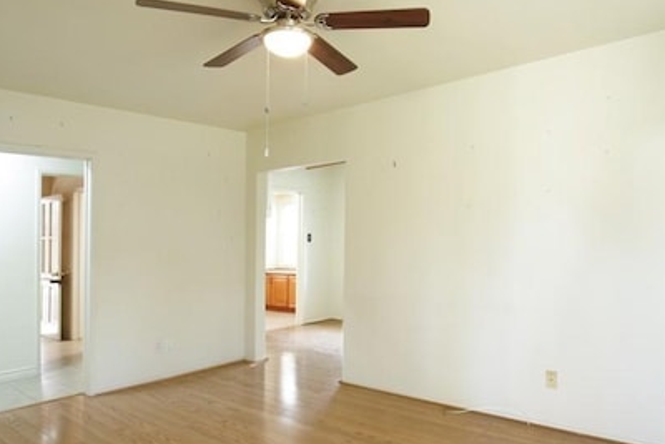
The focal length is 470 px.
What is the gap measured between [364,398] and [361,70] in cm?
263

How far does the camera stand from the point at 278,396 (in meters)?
4.04

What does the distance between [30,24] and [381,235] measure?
2.82m

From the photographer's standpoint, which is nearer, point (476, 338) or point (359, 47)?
point (359, 47)

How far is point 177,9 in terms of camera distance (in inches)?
79.3

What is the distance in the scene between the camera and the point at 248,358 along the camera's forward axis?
209 inches

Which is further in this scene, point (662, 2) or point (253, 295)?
point (253, 295)

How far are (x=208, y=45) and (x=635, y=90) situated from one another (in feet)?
8.76

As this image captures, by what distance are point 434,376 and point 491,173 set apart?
168cm

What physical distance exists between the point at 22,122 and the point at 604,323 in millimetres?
4570

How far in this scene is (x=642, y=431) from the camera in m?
2.81

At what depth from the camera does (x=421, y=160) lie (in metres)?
3.95

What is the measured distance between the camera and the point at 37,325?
191 inches

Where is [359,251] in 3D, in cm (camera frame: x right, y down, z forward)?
(26, 28, 436)

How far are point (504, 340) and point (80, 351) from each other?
4.99 metres

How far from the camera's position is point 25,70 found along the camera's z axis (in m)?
3.45

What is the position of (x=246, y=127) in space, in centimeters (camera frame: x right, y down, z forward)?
(-91, -101, 522)

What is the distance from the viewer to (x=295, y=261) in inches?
330

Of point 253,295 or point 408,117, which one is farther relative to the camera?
point 253,295

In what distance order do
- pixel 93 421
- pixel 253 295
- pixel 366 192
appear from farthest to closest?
pixel 253 295 > pixel 366 192 > pixel 93 421

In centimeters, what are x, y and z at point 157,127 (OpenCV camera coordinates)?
(-168, -90, 471)

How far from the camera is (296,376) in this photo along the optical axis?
466cm

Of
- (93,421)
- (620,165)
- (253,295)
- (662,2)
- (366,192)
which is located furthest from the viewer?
(253,295)
